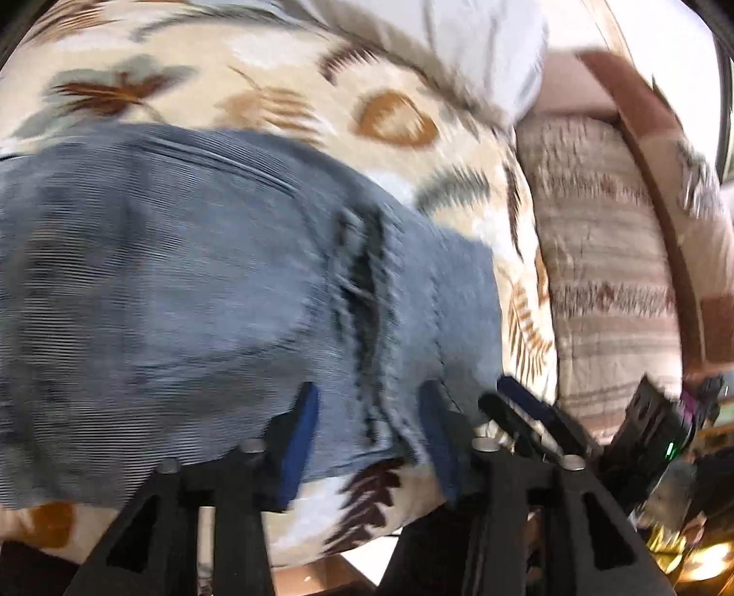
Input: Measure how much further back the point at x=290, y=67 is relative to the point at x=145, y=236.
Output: 8.4 centimeters
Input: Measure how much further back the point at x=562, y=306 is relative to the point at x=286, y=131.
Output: 29.0 centimeters
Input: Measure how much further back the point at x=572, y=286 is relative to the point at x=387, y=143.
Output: 22.6 centimeters
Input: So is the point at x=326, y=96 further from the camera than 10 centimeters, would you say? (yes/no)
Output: yes
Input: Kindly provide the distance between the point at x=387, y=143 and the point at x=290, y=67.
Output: 11.4 centimeters
